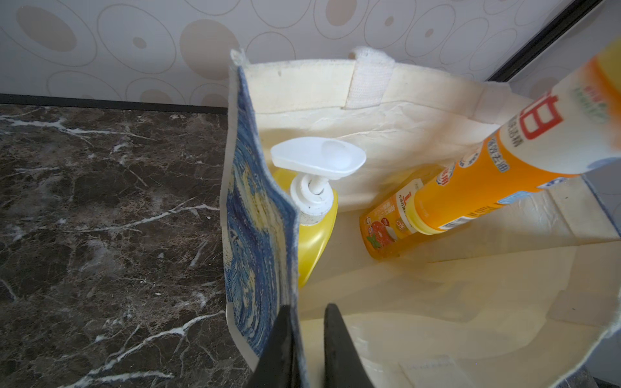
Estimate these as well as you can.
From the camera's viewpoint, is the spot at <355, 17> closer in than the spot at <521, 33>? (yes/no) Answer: Yes
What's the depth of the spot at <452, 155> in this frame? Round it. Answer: 28 centimeters
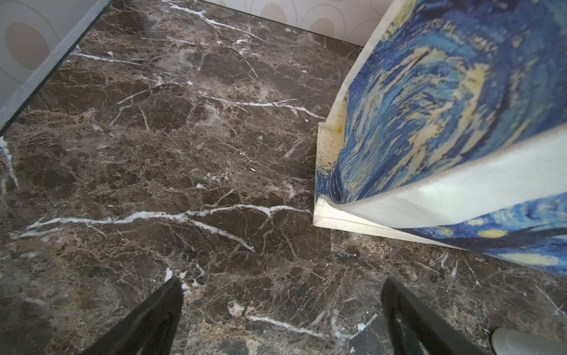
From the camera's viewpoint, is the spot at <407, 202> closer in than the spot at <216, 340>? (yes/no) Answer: Yes
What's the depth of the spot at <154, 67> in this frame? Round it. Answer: 31 centimeters
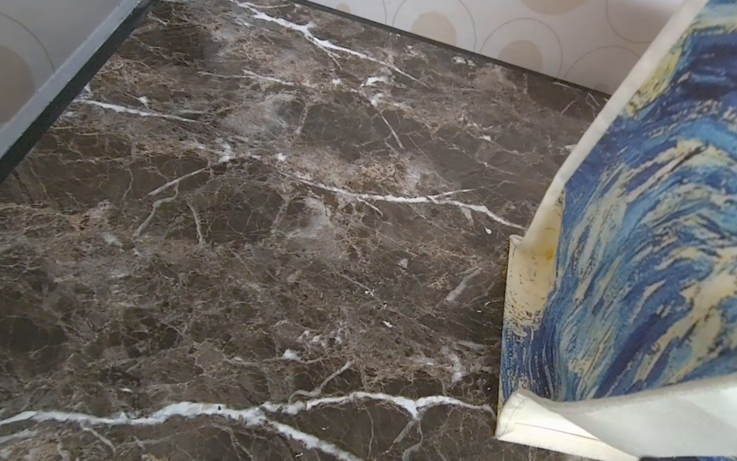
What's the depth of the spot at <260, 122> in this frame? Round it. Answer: 37 centimeters
